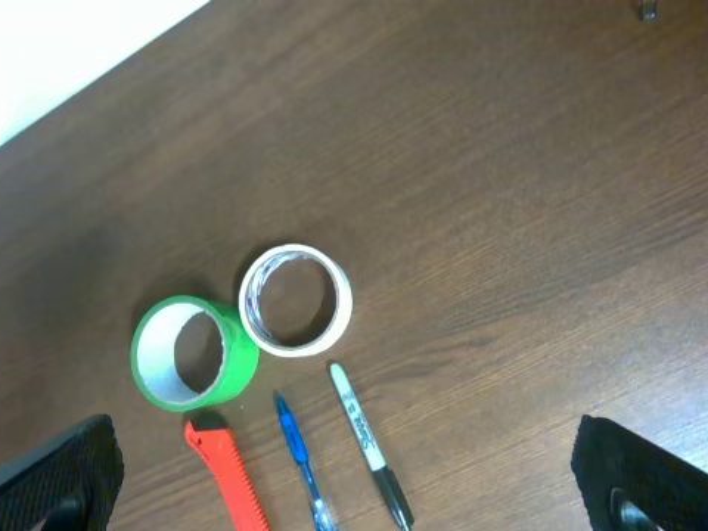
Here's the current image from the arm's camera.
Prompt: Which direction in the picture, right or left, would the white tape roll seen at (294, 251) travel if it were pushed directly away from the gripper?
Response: left

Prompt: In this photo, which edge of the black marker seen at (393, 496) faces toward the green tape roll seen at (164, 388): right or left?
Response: left

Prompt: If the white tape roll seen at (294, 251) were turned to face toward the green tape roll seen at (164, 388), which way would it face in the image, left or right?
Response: left

